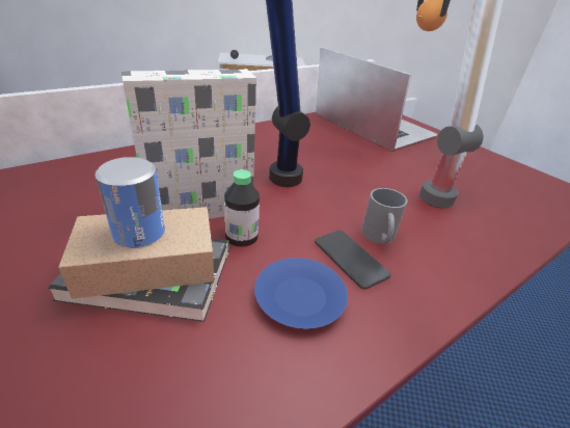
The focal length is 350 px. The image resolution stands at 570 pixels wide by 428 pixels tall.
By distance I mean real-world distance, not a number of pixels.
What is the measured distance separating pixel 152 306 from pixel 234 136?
0.321 metres

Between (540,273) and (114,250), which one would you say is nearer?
(114,250)

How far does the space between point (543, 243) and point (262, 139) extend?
751 millimetres

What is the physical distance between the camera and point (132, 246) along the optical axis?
0.490 meters

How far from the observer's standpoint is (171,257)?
1.618ft

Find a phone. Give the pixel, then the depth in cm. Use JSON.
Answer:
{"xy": [353, 259], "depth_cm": 64.0}

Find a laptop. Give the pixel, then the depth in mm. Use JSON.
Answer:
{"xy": [367, 100], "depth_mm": 1067}

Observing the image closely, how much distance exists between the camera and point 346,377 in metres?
0.460

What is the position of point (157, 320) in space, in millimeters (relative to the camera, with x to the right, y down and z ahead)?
(-187, 156, 509)

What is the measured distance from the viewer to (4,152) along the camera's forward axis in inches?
32.73

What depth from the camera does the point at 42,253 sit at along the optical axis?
0.601 metres

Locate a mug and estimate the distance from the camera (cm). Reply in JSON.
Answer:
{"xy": [383, 215], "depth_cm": 66.0}

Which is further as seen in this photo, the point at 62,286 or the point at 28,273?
the point at 28,273

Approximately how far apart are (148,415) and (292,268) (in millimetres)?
298

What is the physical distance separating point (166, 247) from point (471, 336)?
1.655m

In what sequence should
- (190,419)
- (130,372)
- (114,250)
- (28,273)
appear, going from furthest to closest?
(28,273), (114,250), (130,372), (190,419)

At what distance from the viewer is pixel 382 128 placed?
105.9 cm

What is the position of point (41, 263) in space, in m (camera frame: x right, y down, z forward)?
(-0.408, 0.083, 0.583)

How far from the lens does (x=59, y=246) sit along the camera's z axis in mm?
619

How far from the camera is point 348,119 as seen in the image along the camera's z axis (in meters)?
1.160

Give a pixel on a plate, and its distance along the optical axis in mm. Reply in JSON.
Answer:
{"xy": [301, 293], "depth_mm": 568}
